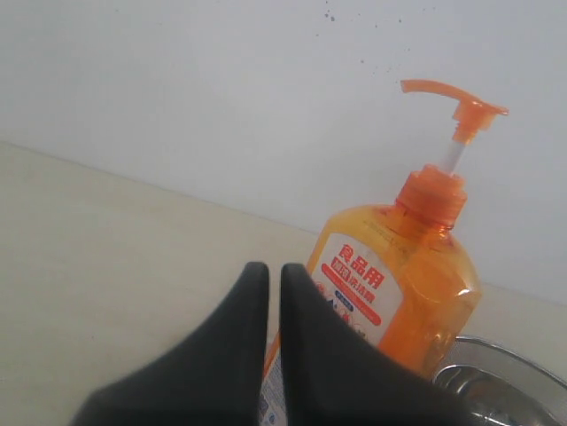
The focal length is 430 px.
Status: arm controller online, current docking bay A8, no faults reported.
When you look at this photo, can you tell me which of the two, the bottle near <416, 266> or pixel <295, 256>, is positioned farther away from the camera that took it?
pixel <295, 256>
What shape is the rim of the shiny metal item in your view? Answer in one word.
Round
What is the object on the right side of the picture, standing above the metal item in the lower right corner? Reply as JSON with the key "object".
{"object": "pump bottle"}
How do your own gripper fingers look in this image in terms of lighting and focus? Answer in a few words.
Dark and blurry
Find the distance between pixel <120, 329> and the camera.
around 16 inches
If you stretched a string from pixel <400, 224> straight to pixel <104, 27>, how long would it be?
around 20 inches
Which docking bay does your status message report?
My status message reports docking bay A8.
